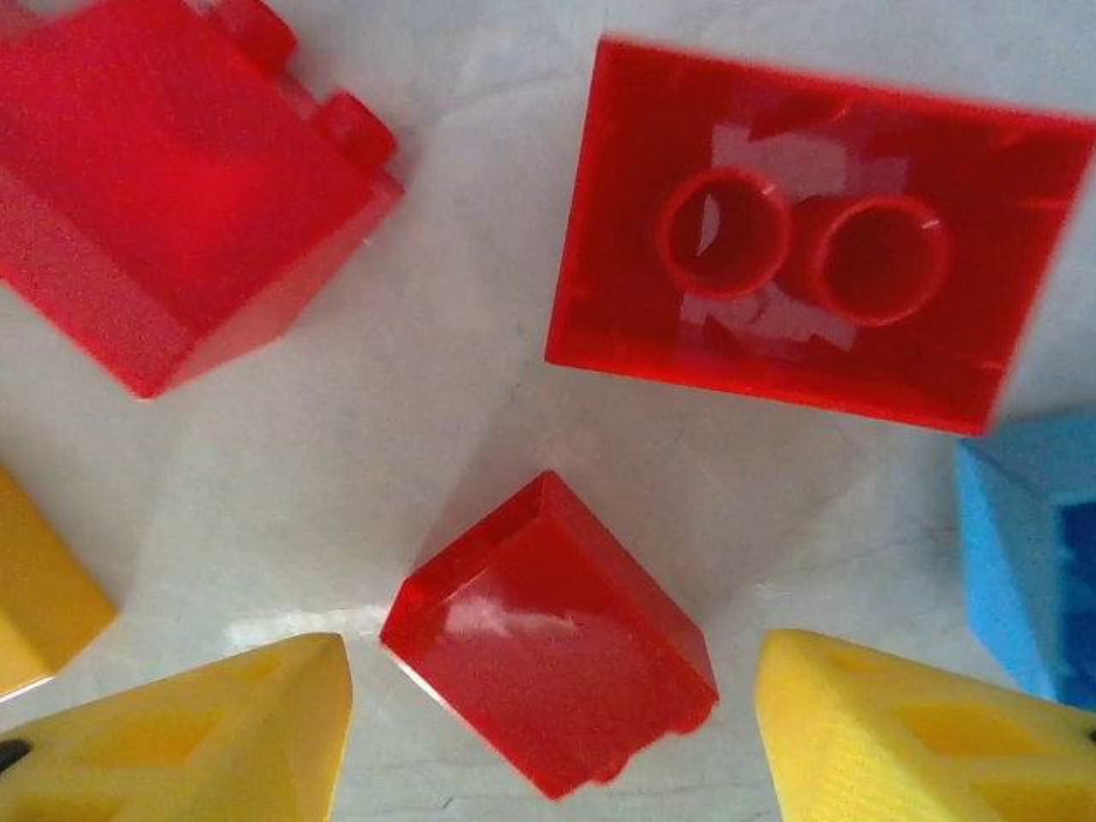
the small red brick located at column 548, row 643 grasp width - 0.041 m
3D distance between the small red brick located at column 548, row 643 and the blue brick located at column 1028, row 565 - 0.059 m
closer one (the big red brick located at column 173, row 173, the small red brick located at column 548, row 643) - the big red brick
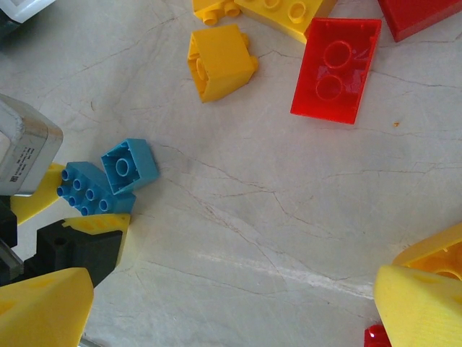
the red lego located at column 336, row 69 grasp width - 0.032 m
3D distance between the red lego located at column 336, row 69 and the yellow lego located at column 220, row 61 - 0.063 m
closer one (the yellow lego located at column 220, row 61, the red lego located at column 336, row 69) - the red lego
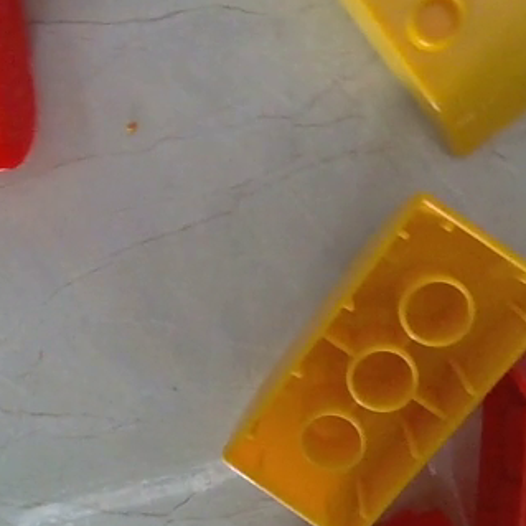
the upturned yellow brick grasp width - 0.033 m
